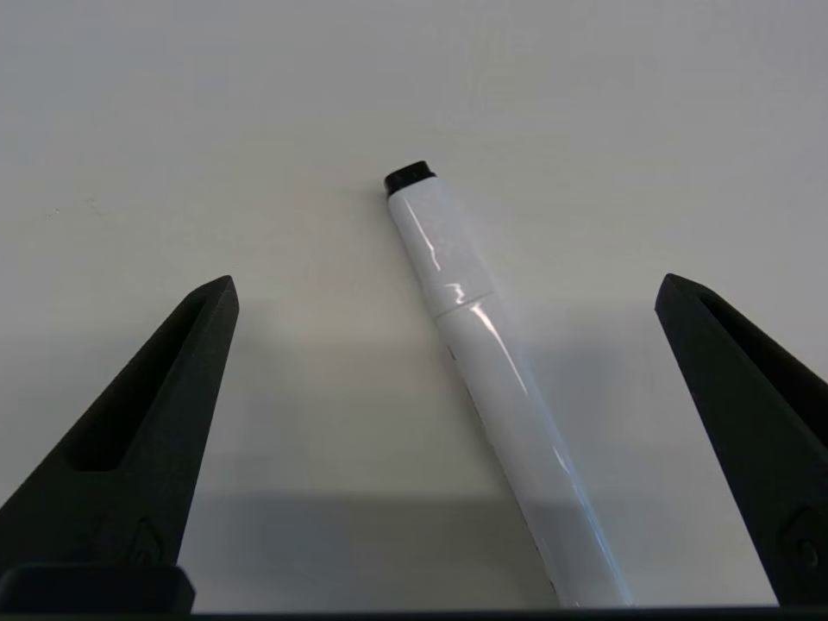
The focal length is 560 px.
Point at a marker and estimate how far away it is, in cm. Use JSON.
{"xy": [491, 380], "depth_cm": 13.3}
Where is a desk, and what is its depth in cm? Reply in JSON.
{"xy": [24, 129], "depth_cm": 14.4}
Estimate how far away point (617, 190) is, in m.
0.150
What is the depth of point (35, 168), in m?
0.143
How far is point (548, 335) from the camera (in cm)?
14.5
